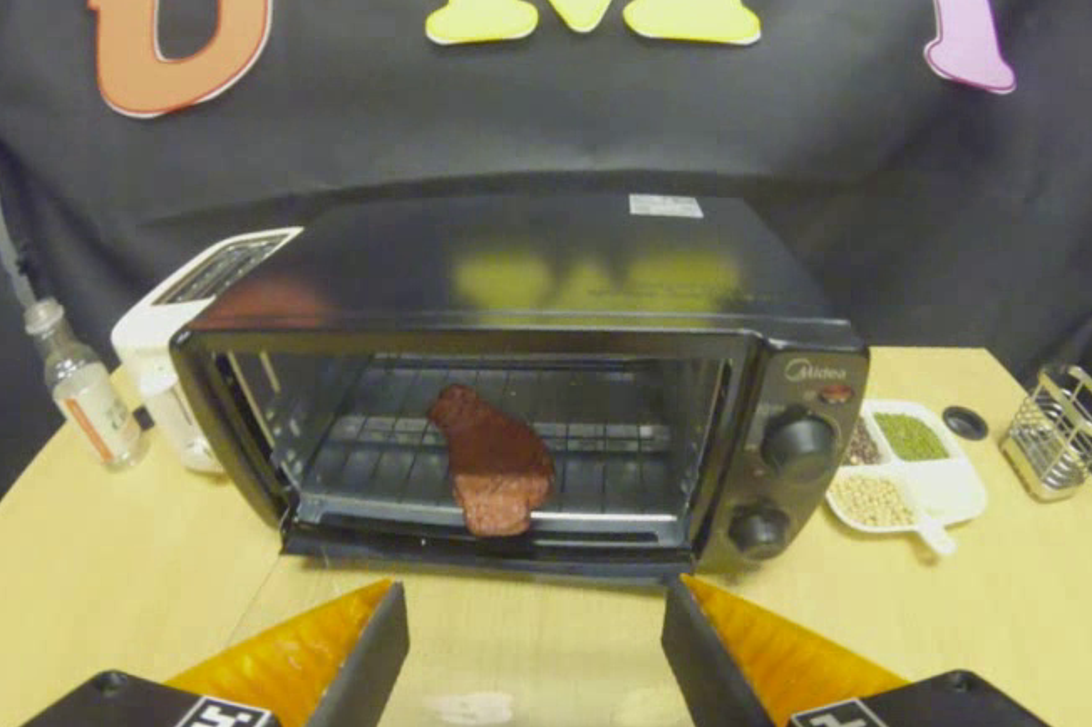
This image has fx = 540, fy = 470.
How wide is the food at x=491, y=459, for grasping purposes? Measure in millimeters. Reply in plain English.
The real width of the food at x=491, y=459 is roughly 61 millimeters.
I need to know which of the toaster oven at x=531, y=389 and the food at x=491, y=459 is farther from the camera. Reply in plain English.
Of the toaster oven at x=531, y=389 and the food at x=491, y=459, the camera is farther from the toaster oven.
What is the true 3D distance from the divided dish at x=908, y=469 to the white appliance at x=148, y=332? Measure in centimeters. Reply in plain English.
The 3D distance between the divided dish at x=908, y=469 and the white appliance at x=148, y=332 comes to 60.1 centimeters.
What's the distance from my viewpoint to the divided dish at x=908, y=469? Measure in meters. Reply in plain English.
From the lens, the divided dish at x=908, y=469 is about 0.362 meters away.
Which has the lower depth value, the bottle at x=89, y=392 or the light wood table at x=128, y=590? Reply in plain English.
Weighing the bottle at x=89, y=392 against the light wood table at x=128, y=590 for camera distance, the nearer is the light wood table.
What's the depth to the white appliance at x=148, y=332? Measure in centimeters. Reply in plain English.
The estimated depth of the white appliance at x=148, y=332 from the camera is 31.3 centimeters.
